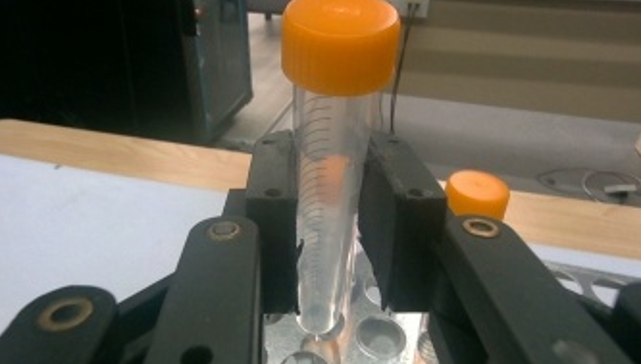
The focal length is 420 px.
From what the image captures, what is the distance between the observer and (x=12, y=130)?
49.0 cm

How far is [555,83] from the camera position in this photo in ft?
4.271

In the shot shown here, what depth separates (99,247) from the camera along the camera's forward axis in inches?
11.79

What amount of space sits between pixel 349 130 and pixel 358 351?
0.107 meters

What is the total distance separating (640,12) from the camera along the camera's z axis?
115.1cm

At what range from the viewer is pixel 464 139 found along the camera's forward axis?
1.946m

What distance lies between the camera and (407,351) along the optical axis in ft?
0.506

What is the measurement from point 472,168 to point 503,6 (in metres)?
0.687

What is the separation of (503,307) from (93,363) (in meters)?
0.052

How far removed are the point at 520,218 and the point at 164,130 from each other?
1347 millimetres

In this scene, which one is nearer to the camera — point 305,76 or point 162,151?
point 305,76

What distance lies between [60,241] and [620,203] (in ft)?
5.962

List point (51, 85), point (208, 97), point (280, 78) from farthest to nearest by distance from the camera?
point (280, 78) > point (208, 97) > point (51, 85)

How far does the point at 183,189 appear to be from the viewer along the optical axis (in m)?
0.363

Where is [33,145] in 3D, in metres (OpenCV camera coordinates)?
(-0.328, -0.042, 0.458)

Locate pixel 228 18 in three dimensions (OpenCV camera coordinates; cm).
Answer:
(-37.9, -67.0, 167.8)

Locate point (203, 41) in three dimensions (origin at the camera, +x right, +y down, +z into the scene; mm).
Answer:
(-433, -517, 1504)

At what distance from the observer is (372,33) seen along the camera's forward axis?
0.202 ft

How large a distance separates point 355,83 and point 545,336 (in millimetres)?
42

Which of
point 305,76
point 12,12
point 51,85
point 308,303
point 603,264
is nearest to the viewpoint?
point 305,76

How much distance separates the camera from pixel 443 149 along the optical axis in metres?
1.871

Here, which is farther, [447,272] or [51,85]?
[51,85]

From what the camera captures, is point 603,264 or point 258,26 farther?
point 258,26
